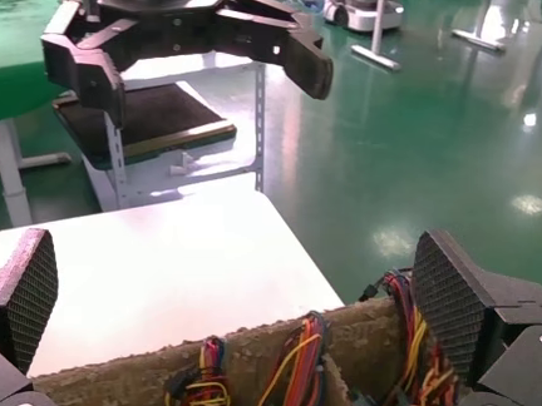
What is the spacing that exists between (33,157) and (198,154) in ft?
3.169

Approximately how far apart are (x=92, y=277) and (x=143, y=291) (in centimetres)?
9.8

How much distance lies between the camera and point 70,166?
2304 mm

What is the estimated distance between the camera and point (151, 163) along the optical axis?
1.700 meters

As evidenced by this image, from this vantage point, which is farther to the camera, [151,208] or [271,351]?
[151,208]

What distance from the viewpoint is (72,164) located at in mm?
2320

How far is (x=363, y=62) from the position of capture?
337.4 cm

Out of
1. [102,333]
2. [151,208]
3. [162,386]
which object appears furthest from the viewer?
[151,208]

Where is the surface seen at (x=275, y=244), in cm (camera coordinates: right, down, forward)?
(0.5, 7.5, 98.3)

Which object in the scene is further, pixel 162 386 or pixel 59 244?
pixel 59 244

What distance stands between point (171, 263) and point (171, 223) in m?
0.117

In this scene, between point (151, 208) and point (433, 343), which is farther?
point (151, 208)

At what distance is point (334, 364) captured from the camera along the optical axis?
1.485 ft

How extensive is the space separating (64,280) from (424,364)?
630 mm

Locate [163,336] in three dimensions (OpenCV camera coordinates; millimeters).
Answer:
(-157, 195, 781)

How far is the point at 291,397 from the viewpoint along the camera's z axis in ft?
1.397

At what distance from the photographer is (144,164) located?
169.0 centimetres

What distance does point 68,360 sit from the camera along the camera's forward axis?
2.397 feet

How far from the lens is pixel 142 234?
39.10 inches

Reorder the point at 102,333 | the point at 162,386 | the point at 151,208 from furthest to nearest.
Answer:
1. the point at 151,208
2. the point at 102,333
3. the point at 162,386

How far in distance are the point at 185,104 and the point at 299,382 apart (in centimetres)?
164.5

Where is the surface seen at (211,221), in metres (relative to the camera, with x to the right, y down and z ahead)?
(-0.116, 0.035, 1.040)

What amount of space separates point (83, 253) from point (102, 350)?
24.3 cm
